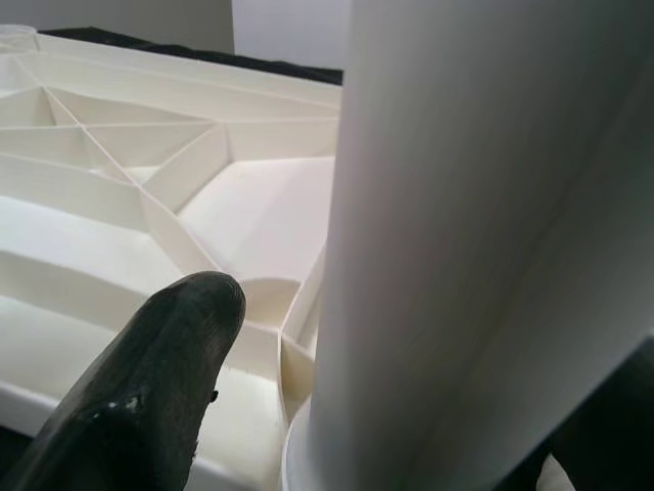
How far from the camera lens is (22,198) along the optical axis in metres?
0.204

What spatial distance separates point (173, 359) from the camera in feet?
0.209

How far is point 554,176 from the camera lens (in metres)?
0.046

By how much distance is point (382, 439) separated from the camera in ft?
0.227

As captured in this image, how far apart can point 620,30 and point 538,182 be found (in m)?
0.015

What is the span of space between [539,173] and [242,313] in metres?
0.068

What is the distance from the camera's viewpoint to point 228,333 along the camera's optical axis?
8.5 cm

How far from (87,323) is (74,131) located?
0.464 feet

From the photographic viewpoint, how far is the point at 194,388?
0.067 meters

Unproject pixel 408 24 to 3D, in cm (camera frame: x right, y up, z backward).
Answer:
(0.8, 2.1, -4.1)

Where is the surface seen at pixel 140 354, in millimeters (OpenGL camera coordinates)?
(-28, -17, -62)

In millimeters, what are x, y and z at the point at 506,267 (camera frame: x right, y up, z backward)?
(22, -3, -52)

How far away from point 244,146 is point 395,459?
0.228 m

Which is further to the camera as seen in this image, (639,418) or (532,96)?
(639,418)

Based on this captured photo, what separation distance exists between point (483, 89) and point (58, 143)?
0.261 metres

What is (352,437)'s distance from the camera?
0.073 m

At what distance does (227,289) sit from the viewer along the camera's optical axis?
8.9cm

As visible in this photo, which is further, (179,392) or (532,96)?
(179,392)

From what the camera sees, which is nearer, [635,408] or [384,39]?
[384,39]

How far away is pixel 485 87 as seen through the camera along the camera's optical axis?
0.043 m

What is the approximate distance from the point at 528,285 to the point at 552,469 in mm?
38
